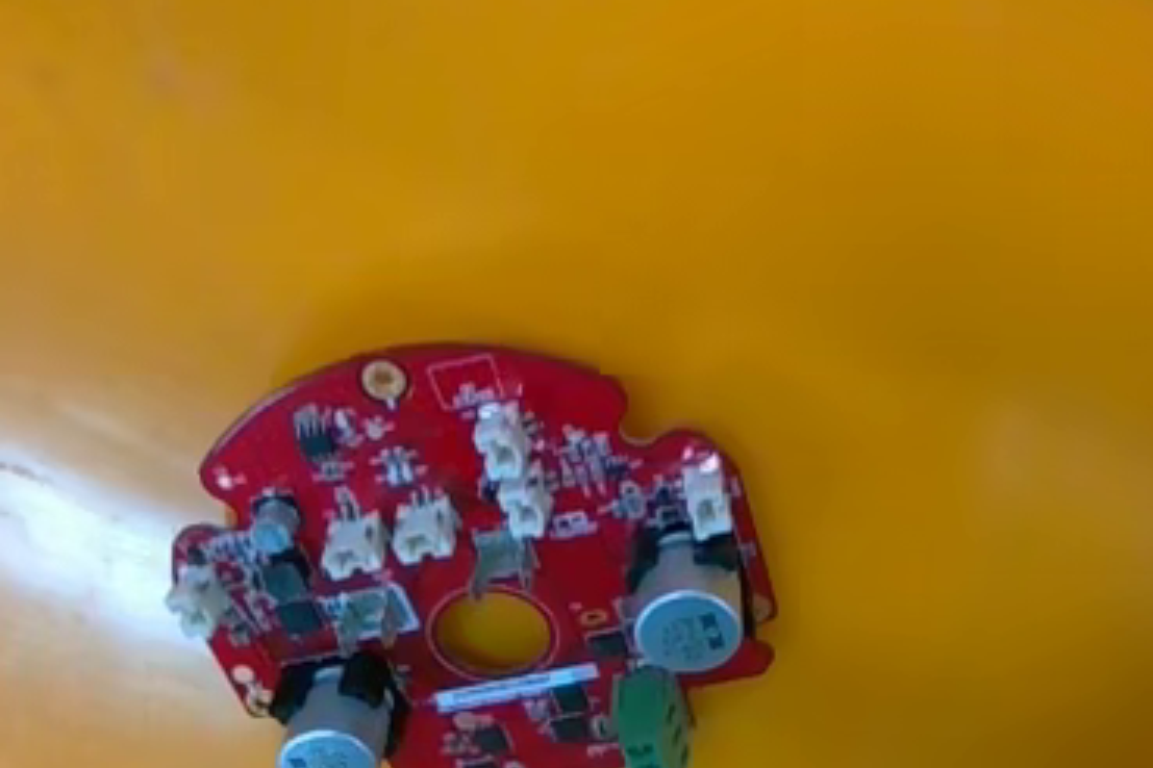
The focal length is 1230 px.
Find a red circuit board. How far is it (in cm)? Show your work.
Pixel: (382, 432)
Opposite edges: (176, 568), (767, 568)
Size in the image = 767 - 176 = 591 px
Real size: about 9.2 cm
Depth = focal length * real size / size in the image = 1230 * 9.2 / 591 = 19.1 cm
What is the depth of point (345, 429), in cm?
17.8
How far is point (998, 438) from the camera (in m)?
0.195
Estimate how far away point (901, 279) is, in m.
0.186
